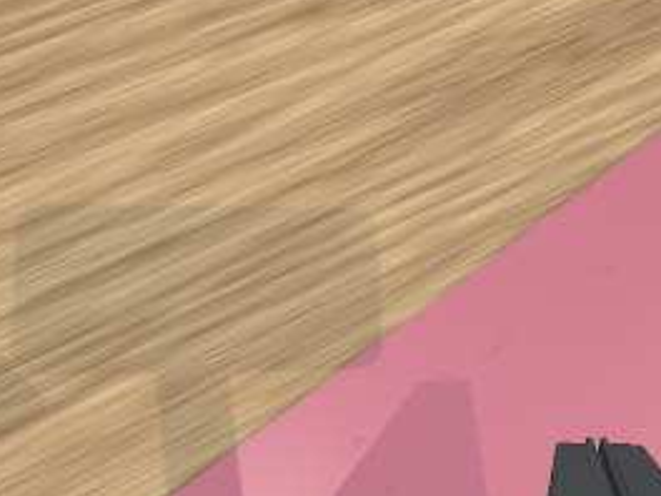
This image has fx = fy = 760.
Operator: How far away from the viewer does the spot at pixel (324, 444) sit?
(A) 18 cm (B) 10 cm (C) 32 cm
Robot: (A)
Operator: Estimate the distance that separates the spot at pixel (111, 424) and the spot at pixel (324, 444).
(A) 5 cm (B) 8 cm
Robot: (A)
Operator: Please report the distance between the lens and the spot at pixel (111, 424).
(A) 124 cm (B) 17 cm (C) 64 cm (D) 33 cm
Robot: (B)
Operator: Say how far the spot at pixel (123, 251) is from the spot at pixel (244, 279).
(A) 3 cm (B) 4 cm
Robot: (A)
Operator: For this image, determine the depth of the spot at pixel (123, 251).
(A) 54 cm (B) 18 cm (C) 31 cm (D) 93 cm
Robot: (B)
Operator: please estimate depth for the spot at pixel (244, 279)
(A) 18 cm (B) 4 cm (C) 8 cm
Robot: (A)
